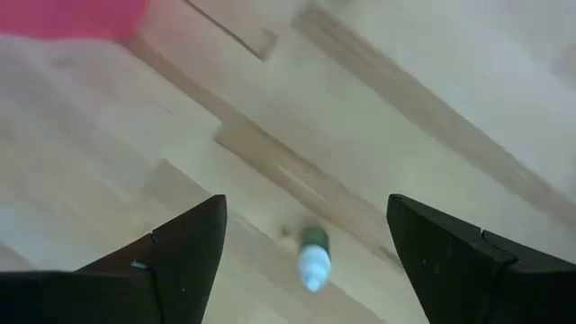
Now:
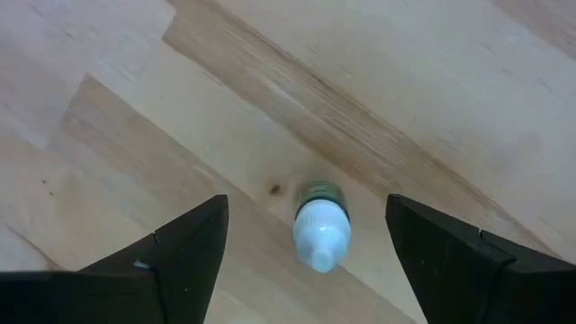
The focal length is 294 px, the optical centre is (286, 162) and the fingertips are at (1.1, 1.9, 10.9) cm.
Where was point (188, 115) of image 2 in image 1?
[229, 186]
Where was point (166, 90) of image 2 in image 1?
[215, 170]
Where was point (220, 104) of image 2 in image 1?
[250, 180]
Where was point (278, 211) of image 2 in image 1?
[286, 246]
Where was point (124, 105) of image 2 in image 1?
[186, 178]
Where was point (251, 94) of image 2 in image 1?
[271, 174]
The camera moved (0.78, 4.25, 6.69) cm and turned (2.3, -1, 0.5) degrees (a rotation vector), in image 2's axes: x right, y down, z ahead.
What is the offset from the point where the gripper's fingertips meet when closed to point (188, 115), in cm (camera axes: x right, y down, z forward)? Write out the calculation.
Same point in image 1: (229, 186)
Lens distortion: small
Corrected for the turn = (229, 186) rotated by (-2.3, 1, -0.5) degrees = (234, 198)
Parallax in y = 198 - 115 = 83 px
Pixels from centre = 198 - 162 = 36 px
Depth = (focal length × move down - pixels from centre × move ahead) / parallax = (294 × 4.25 - 36 × 6.69) / 83 = (1249.5 - 240.84) / 83 = 1008.66 / 83 = 12.2 cm
Right of the camera = (x - centre x) × depth / focal length = (188 - 286) × 12.2 / 294 = -4.1 cm
Down from the camera = (y - centre y) × depth / focal length = (115 - 162) × 12.2 / 294 = -2.0 cm
Offset = (right, down, depth) - fingertips = (-4.1, -2.0, 12.2) - (1.1, 1.9, 10.9) = (-5.2, -3.9, 1.3) cm
Is that point where the fingertips would close? no
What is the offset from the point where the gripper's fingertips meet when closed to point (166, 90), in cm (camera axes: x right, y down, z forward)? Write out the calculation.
Same point in image 1: (215, 170)
Lens distortion: small
Corrected for the turn = (215, 170) rotated by (-2.3, 1, -0.5) degrees = (220, 182)
Parallax in y = 182 - 90 = 92 px
Pixels from centre = 182 - 162 = 20 px
Depth = (focal length × move down - pixels from centre × move ahead) / parallax = (294 × 4.25 - 20 × 6.69) / 92 = (1249.5 - 133.8) / 92 = 1115.7 / 92 = 12.1 cm
Right of the camera = (x - centre x) × depth / focal length = (166 - 286) × 12.1 / 294 = -4.9 cm
Down from the camera = (y - centre y) × depth / focal length = (90 - 162) × 12.1 / 294 = -3.0 cm
Offset = (right, down, depth) - fingertips = (-4.9, -3.0, 12.1) - (1.1, 1.9, 10.9) = (-6.0, -4.9, 1.2) cm
Is that point where the fingertips would close? no
